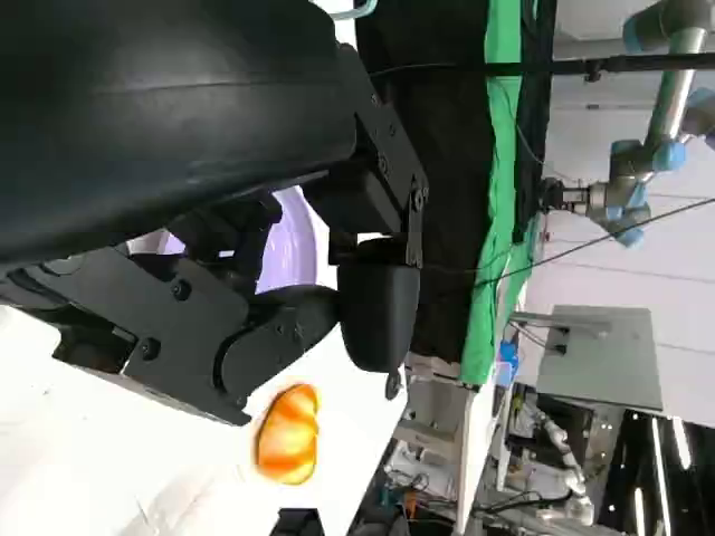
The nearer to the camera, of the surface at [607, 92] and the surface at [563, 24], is the surface at [563, 24].
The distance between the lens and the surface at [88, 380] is 0.27 metres.
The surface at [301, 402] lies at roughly 0.47 metres from the camera.
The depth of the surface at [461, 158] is 0.92 metres.
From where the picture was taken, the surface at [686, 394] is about 1.94 metres away.
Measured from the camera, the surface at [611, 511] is 3.77 metres away.
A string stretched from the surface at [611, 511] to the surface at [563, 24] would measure 4.00 metres.
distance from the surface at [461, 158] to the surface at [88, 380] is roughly 0.81 metres
